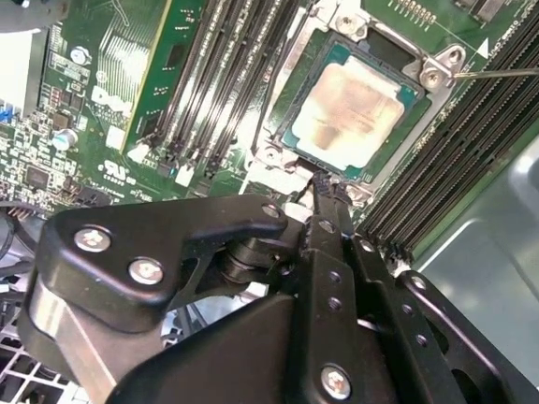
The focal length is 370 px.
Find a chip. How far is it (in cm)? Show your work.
Pixel: (37, 178)
Edge pixels: (26, 175), (48, 180)
Size in pixels = √((48 - 26)² + (180 - 175)²) = 23 px
Real size ≈ 1.2 cm
Depth = focal length · real size / size in pixels = 370 · 1.2 / 23 = 19.3 cm
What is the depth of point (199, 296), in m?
0.100
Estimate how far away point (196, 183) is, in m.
0.187
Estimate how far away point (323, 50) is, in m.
0.163
